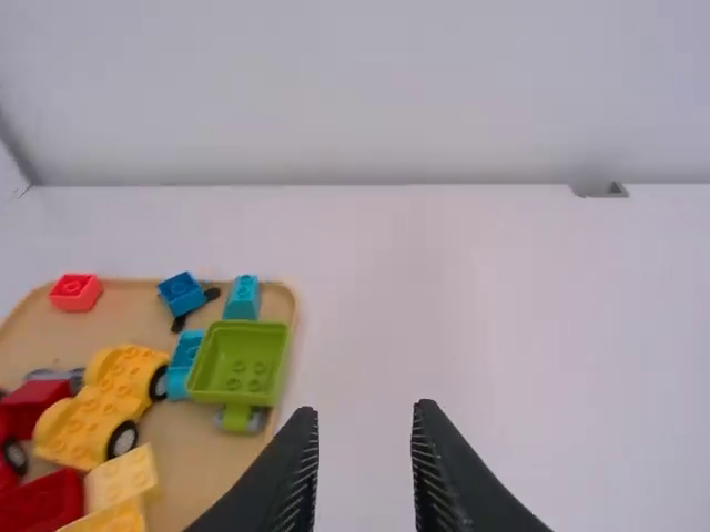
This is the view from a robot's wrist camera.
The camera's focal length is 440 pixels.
Would the yellow toy car at 93,410 remain out ahead of the end effector after it moves 30 centimeters forward?
A: Yes B: No
Answer:
B: No
Give me the side offset to the yellow toy car at 93,410, measured from the fingertips.
A: left by 19 centimeters B: right by 19 centimeters
Answer:
A: left by 19 centimeters
